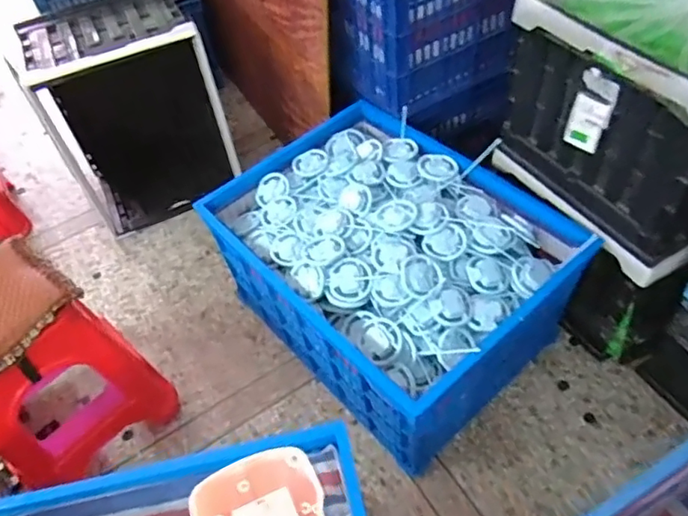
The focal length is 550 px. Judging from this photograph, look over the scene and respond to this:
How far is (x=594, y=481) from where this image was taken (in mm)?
1358

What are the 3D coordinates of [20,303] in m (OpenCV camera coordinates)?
(-0.692, 0.098, 1.163)

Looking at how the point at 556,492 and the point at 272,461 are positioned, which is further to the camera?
the point at 556,492

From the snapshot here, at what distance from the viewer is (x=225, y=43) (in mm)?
2359

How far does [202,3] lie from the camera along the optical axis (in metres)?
2.299

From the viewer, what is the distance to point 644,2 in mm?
1128

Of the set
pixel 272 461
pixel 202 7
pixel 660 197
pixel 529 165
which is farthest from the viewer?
pixel 202 7

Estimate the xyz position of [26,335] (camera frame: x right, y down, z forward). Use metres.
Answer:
(-0.642, 0.157, 1.101)

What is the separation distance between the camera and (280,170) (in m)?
1.561

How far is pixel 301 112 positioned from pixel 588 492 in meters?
1.431

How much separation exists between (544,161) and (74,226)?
5.610 ft

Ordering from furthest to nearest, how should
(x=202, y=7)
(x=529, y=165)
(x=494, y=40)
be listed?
(x=202, y=7) > (x=494, y=40) > (x=529, y=165)

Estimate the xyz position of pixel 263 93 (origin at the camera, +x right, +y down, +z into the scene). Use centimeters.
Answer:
(-32.6, -66.6, 222.0)

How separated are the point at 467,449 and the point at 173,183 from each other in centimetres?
136.5

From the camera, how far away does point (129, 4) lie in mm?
1777

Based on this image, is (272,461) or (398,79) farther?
(398,79)

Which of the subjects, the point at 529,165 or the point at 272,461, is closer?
the point at 272,461

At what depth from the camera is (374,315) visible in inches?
50.32

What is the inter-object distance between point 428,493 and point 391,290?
0.524m

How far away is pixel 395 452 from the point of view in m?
1.411

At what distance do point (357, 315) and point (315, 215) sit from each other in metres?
0.305

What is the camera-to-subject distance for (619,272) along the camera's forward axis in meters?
1.319

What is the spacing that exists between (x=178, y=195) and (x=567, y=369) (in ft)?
4.744
